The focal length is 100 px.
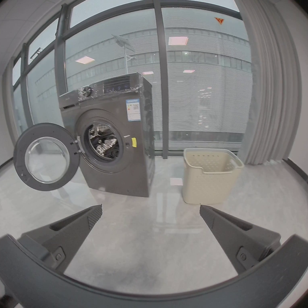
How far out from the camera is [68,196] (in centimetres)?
76.3

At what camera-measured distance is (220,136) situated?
4.057 ft

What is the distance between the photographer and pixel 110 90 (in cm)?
44.2

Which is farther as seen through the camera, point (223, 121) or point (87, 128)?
point (223, 121)

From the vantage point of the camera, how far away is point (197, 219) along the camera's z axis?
59.8 cm

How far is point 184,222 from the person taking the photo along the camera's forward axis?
59.3 cm

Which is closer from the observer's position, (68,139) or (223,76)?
(68,139)

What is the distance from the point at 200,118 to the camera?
1154 mm

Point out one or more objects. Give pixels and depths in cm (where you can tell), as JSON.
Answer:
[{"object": "curtain", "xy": [273, 87]}, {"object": "grey washing machine", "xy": [116, 104], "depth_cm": 47.8}, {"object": "cream perforated laundry basket", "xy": [210, 176], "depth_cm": 56.7}]

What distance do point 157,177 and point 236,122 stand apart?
3.936 ft

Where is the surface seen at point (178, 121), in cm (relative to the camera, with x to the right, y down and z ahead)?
(29.2, -38.7, 120.8)

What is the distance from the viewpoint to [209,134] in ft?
4.073

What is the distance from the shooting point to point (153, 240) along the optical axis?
1.642 feet

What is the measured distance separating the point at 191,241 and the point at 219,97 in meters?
1.366

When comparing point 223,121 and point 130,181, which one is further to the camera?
point 223,121

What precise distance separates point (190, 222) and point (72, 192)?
104.8 cm

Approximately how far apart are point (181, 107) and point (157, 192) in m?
0.941

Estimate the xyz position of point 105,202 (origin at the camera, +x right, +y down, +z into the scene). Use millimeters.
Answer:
(-387, 392, 742)
